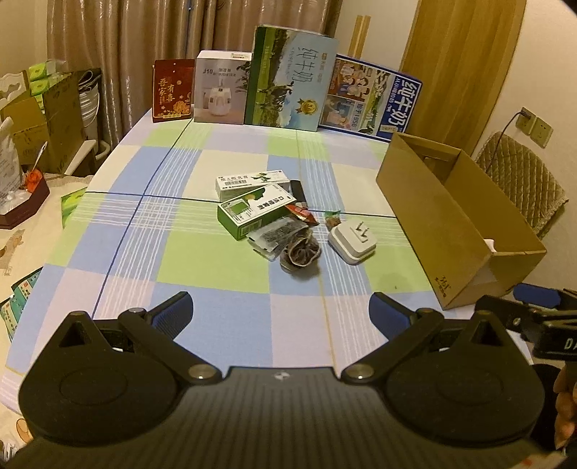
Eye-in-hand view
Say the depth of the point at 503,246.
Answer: roughly 41.3 centimetres
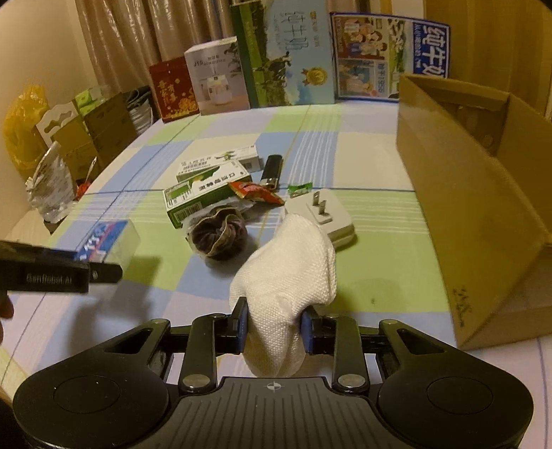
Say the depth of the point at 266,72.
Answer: roughly 53.8 centimetres
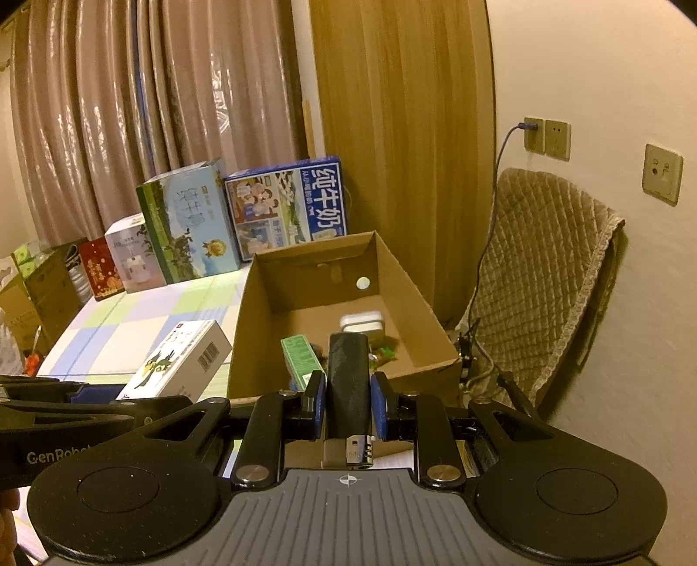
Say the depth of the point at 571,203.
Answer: roughly 53.0 centimetres
